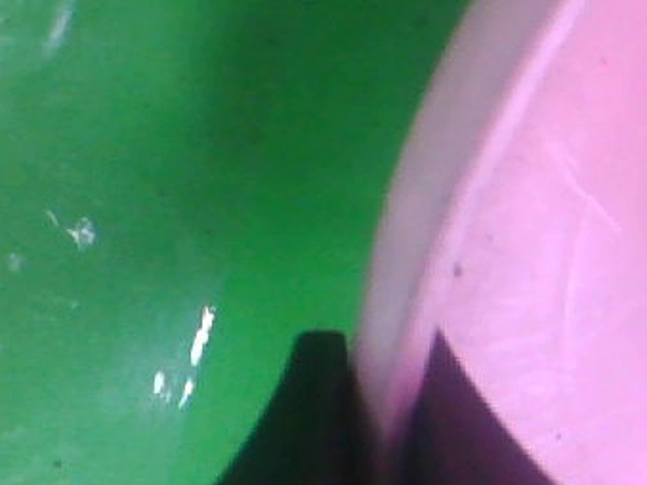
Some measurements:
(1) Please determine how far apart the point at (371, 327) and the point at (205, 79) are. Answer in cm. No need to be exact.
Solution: Estimated: 8 cm.
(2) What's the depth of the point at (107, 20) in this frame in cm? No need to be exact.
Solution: Somewhere near 16 cm.
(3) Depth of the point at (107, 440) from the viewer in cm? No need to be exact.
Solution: Looks like 19 cm.
